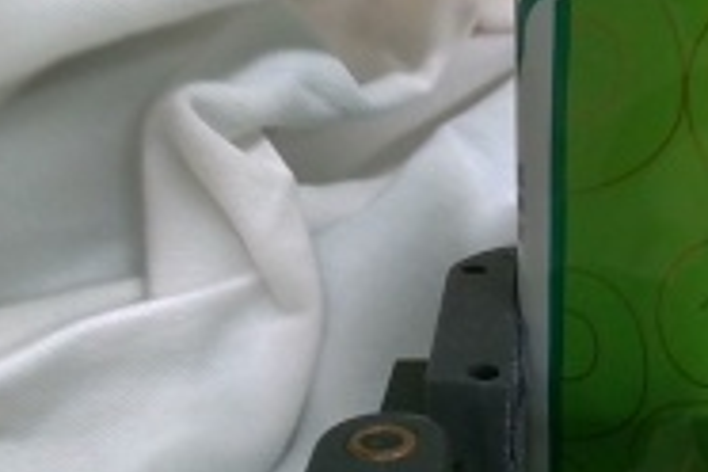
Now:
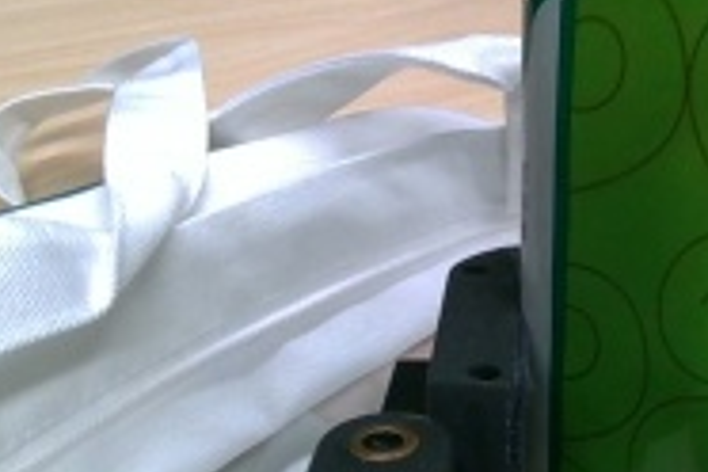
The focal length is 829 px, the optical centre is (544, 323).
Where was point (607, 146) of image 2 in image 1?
moved
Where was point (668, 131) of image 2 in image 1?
moved
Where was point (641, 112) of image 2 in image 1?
moved
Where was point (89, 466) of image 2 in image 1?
out of view
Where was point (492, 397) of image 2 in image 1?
on the gripper
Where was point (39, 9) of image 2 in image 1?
out of view
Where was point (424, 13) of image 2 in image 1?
out of view
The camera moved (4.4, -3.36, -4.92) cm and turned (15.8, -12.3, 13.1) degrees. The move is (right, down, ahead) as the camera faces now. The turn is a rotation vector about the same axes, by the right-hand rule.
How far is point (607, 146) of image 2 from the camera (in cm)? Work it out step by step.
In image 1: it moved, so can't triangulate
Depth by eye: about 7.4 cm
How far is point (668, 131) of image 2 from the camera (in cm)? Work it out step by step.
In image 1: it moved, so can't triangulate
Depth by eye: about 7.3 cm
